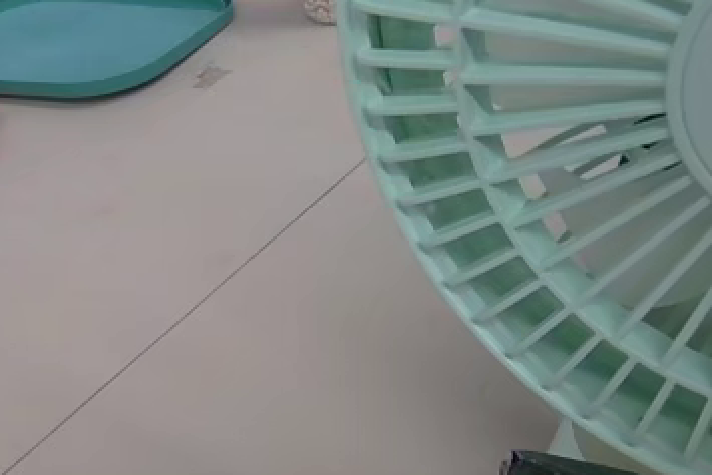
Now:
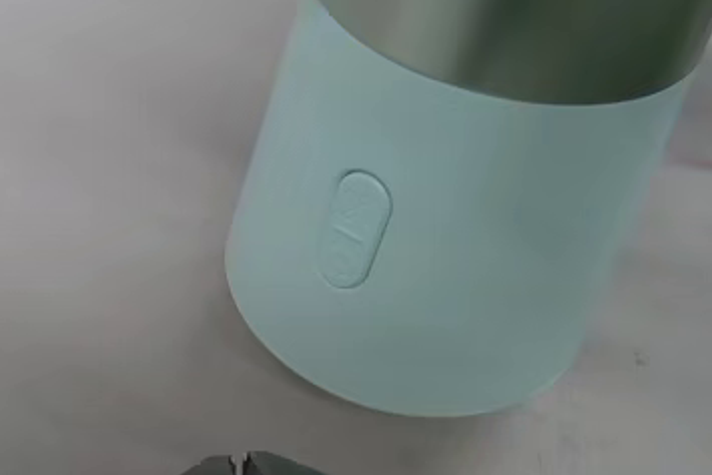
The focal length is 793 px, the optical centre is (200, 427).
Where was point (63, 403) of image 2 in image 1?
out of view
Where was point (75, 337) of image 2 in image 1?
out of view
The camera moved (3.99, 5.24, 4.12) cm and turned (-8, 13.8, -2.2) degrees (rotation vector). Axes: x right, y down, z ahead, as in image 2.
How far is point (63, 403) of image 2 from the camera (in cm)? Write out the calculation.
In image 1: out of view, so can't triangulate
Depth by eye ≈ 17.5 cm
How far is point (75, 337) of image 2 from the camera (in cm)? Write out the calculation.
In image 1: out of view, so can't triangulate
Depth by eye ≈ 18.6 cm
